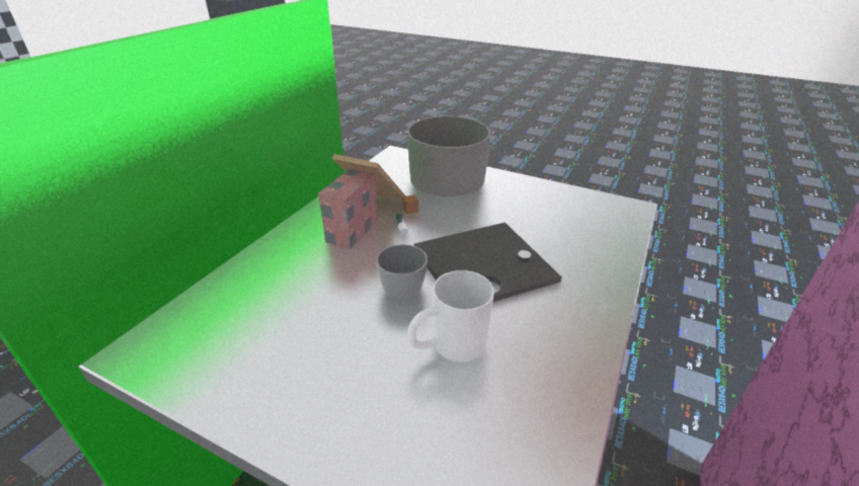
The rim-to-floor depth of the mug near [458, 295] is 3 inches.
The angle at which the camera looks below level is 35 degrees.
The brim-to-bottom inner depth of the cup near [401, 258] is 2 inches.
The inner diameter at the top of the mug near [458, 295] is 3 inches.
